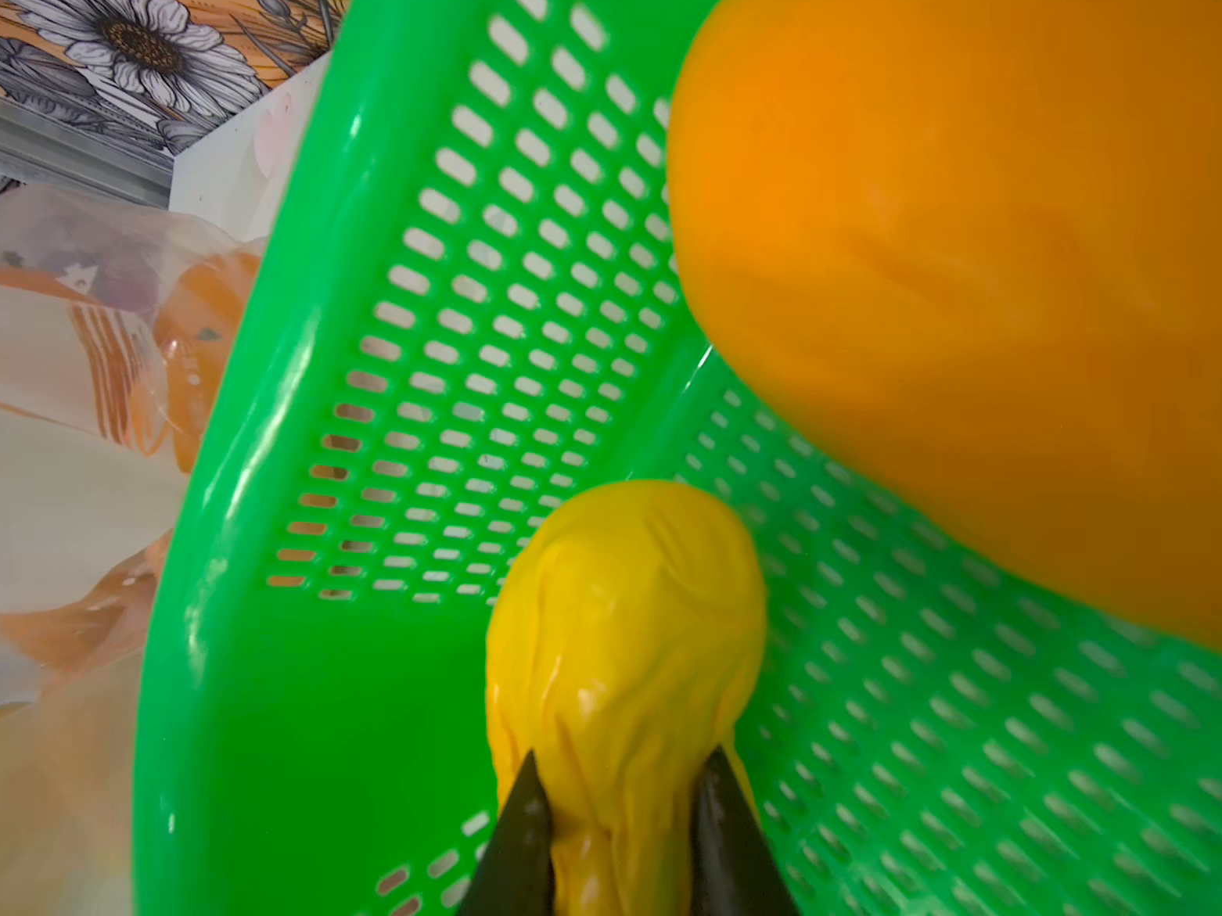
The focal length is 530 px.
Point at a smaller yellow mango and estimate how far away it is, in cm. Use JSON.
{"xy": [627, 627], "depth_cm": 7.9}
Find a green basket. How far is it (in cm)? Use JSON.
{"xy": [1003, 754], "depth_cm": 10.6}
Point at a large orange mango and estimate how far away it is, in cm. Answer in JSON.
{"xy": [1029, 203], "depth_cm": 5.0}
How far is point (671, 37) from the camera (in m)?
0.10
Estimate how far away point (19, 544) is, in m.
0.14
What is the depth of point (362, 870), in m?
0.13
